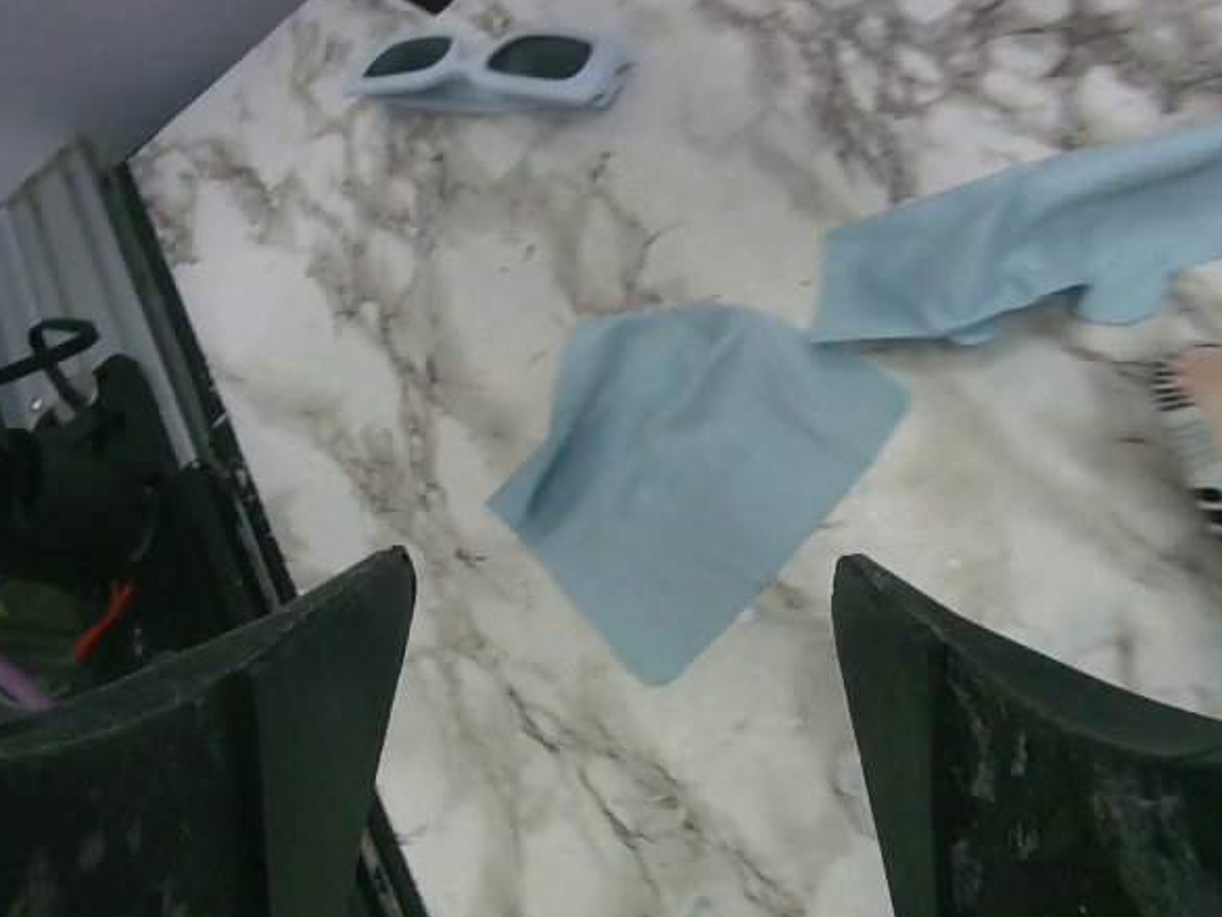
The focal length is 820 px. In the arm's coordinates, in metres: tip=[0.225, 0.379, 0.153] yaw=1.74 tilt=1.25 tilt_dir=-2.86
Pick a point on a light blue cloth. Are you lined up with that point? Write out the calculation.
Light blue cloth: at (711, 435)
Going straight down, the gripper lands at: (775, 666)
Gap right in the image ~ -0.018 m
Gap up in the image ~ 0.084 m
Image right, in the arm's axes = (cos(yaw), sin(yaw)) = (cos(1.74), sin(1.74)) = (-0.168, 0.986)
Image up, in the arm's axes = (-sin(yaw), cos(yaw)) = (-0.986, -0.168)
Move = gap right * image right + gap up * image up = -0.018 * (-0.168, 0.986) + 0.084 * (-0.986, -0.168) = (-0.080, -0.032) m
New position = tip + move = (0.225, 0.379) + (-0.080, -0.032) = (0.145, 0.347) m
Distance to move = sqrt((-0.080)**2 + (-0.032)**2) = 0.086 m
Lined up (within 0.02 m)? 0.086 >= 0.02, so no
